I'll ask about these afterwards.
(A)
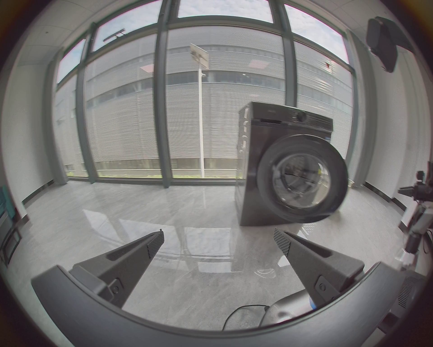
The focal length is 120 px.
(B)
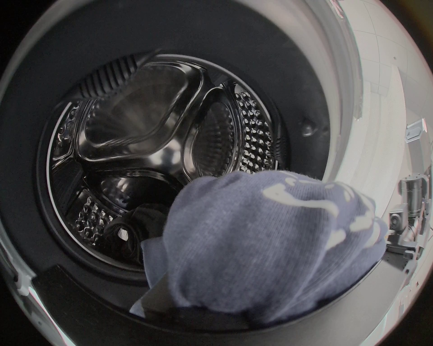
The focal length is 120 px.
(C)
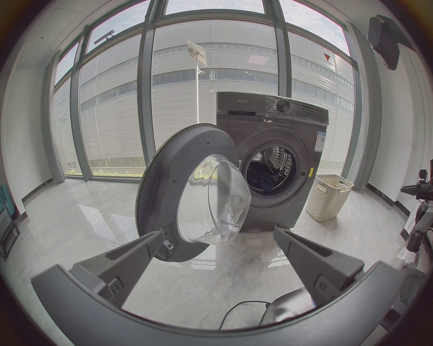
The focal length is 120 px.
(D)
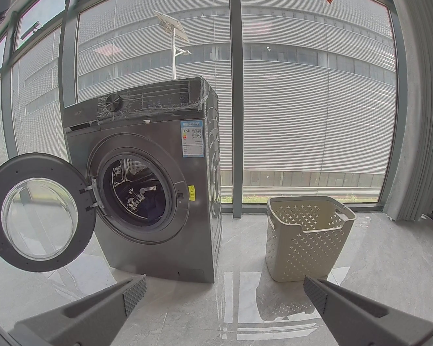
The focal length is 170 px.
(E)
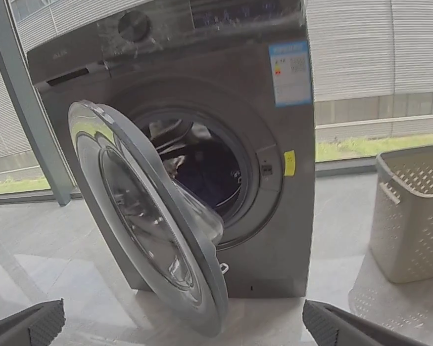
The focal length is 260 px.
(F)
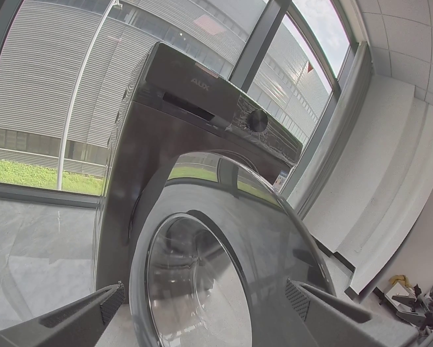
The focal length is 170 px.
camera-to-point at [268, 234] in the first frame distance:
75.3 cm
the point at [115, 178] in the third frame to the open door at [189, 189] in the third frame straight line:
185.7 cm
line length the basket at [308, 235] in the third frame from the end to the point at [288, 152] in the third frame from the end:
77.3 cm
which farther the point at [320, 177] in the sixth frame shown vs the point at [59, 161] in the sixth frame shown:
the point at [320, 177] in the sixth frame shown
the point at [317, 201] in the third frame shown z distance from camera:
77.3 cm
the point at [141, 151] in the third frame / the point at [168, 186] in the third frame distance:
140.6 cm
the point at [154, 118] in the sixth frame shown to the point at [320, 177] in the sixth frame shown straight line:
234.1 cm
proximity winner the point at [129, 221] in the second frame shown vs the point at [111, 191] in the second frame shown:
the point at [129, 221] in the second frame shown
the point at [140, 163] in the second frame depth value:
26.2 cm
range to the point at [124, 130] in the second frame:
22.0 cm
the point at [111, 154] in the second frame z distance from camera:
22.6 cm
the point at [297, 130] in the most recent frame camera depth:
181.5 cm
